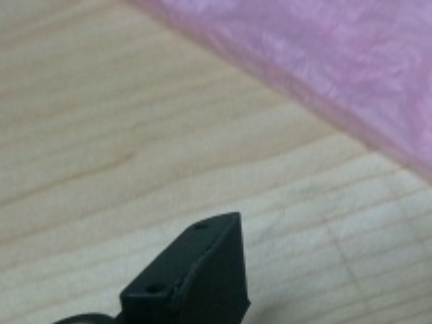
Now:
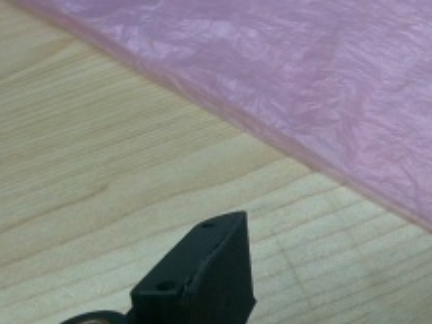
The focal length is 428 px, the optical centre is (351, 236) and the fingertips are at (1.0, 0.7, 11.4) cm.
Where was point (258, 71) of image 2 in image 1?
[309, 30]
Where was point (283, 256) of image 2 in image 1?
[336, 247]
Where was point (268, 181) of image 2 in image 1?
[318, 159]
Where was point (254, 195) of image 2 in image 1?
[302, 174]
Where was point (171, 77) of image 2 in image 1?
[209, 33]
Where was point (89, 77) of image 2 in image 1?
[117, 30]
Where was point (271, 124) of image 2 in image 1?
[325, 93]
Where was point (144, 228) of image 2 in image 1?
[175, 205]
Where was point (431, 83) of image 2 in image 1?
out of view
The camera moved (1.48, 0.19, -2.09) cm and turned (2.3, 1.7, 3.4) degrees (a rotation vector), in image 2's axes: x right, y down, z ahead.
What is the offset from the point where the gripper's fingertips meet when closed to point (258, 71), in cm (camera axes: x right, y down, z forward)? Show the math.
Match in image 1: (309, 30)
Lens distortion: small
Corrected for the turn = (309, 30) rotated by (-2.3, -1.7, -3.4) degrees = (286, 53)
Parallax in x = 286 - 258 = 28 px
Pixels from centre = 286 - 351 = -65 px
Depth = (focal length * move right - pixels from centre * move ahead) / parallax = (428 * 1.48 - (-65) * (-2.09)) / 28 = (633.44 - 135.85) / 28 = 497.59 / 28 = 17.8 cm
Right of the camera = (x - centre x) * depth / focal length = (258 - 351) * 17.8 / 428 = -3.9 cm
Down from the camera = (y - centre y) * depth / focal length = (71 - 236) * 17.8 / 428 = -6.9 cm
Offset = (right, down, depth) - fingertips = (-3.9, -6.9, 17.8) - (1.0, 0.7, 11.4) = (-4.9, -7.6, 6.4) cm
If I closed now, would that point be between the fingertips? no
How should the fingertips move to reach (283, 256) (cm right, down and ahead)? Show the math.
Match in image 1: (336, 247)
Lens distortion: small
Corrected for the turn = (336, 247) rotated by (-2.3, -1.7, -3.4) degrees = (324, 265)
Parallax in x = 324 - 283 = 41 px
Pixels from centre = 324 - 351 = -27 px
Depth = (focal length * move right - pixels from centre * move ahead) / parallax = (428 * 1.48 - (-27) * (-2.09)) / 41 = (633.44 - 56.43) / 41 = 577.01 / 41 = 14.1 cm
Right of the camera = (x - centre x) * depth / focal length = (283 - 351) * 14.1 / 428 = -2.2 cm
Down from the camera = (y - centre y) * depth / focal length = (256 - 236) * 14.1 / 428 = 0.7 cm
Offset = (right, down, depth) - fingertips = (-2.2, 0.7, 14.1) - (1.0, 0.7, 11.4) = (-3.2, 0.0, 2.7) cm
If I closed now, would that point be between the fingertips? no
